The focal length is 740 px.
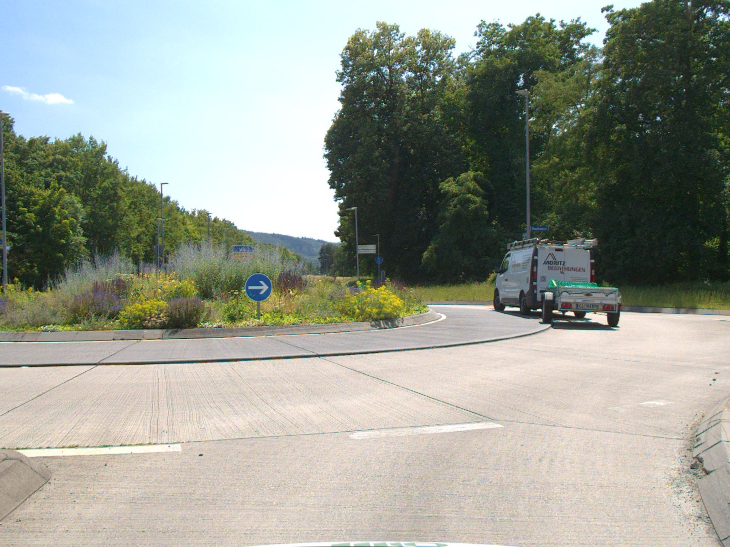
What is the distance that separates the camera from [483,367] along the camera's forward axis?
36.0ft

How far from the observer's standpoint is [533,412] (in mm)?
7876

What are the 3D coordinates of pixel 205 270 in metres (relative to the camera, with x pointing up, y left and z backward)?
(0.09, 4.12, -19.03)

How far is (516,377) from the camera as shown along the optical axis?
33.0 ft

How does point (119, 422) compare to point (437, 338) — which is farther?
point (437, 338)

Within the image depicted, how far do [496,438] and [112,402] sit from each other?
4352 mm

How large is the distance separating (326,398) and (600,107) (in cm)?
3471

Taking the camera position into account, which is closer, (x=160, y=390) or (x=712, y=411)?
(x=712, y=411)

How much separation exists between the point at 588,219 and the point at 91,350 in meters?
35.0

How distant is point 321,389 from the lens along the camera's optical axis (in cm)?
916

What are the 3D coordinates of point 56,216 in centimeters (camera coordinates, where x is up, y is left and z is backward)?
(446, 2540, -6022)

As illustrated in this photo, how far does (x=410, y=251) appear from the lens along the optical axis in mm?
63016

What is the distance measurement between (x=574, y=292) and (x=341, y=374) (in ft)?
28.7

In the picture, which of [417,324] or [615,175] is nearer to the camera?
[417,324]

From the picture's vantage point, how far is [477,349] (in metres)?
13.0

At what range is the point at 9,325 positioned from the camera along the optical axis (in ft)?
50.0

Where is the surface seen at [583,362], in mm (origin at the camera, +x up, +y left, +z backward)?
(-1292, -3328, -11301)

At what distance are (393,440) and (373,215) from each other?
57.4 m

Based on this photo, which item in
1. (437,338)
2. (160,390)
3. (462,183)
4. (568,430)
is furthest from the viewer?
(462,183)

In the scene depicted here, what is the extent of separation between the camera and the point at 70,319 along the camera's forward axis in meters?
15.5

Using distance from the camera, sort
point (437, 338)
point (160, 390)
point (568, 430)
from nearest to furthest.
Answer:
point (568, 430), point (160, 390), point (437, 338)

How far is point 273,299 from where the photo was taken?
18060 millimetres

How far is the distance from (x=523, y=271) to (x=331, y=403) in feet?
47.5
